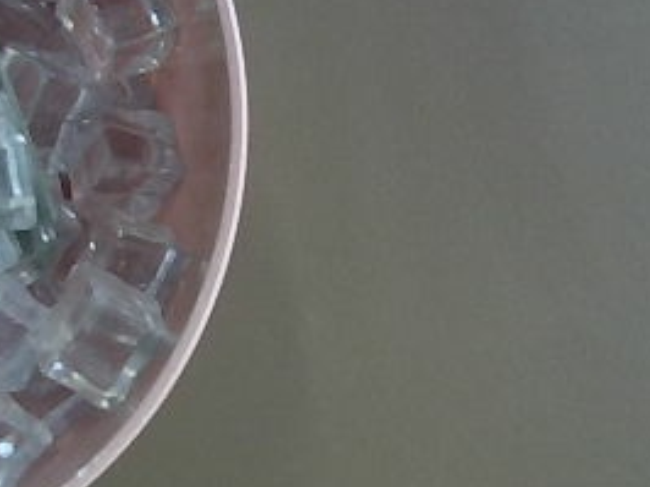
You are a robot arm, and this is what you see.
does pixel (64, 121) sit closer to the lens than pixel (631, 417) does Yes
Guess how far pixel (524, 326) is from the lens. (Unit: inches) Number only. 13.0
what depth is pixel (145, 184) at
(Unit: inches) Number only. 11.2
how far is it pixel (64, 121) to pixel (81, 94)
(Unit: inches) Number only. 0.3
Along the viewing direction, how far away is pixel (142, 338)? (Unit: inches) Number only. 9.7
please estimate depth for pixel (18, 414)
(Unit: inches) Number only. 9.8
